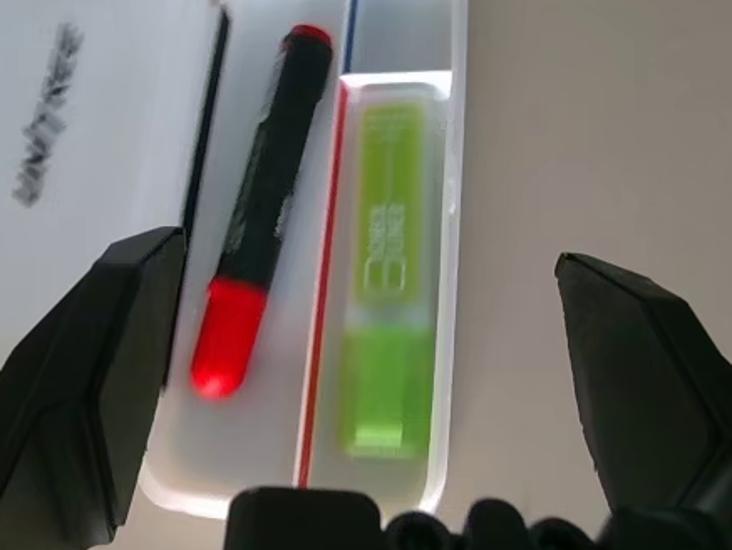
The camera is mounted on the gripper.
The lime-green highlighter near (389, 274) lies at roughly 7.6 inches from the camera.
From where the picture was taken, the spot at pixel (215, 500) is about 7.5 inches away.
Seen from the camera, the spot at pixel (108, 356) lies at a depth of 3.3 inches.
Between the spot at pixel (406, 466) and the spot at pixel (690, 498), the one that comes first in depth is the spot at pixel (690, 498).
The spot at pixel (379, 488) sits 7.3 inches from the camera.
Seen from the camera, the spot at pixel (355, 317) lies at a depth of 7.6 inches.
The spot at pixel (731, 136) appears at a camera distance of 7.9 inches.
